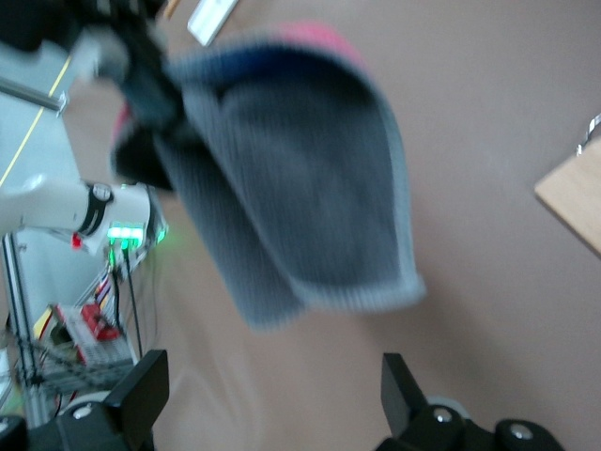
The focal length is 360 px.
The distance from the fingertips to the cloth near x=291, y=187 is eight centimetres.
